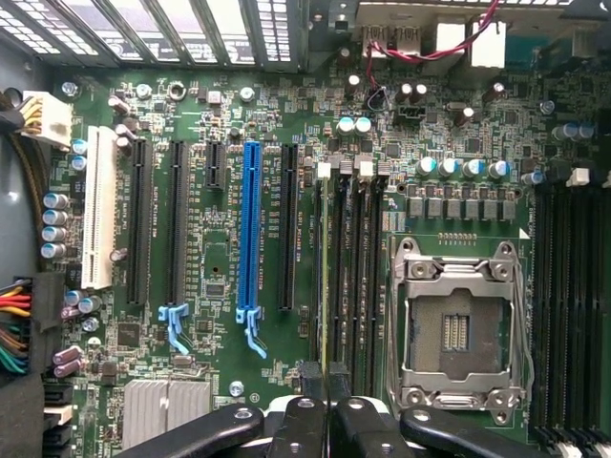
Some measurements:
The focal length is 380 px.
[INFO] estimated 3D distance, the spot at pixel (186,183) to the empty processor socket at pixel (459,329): 17.2cm.
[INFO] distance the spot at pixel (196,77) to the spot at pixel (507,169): 18.1cm.
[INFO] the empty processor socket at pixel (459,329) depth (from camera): 20.8cm.
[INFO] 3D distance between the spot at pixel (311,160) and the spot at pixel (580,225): 15.6cm.
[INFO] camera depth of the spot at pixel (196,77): 21.1cm.
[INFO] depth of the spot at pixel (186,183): 20.8cm.
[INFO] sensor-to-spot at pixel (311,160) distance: 21.0cm.
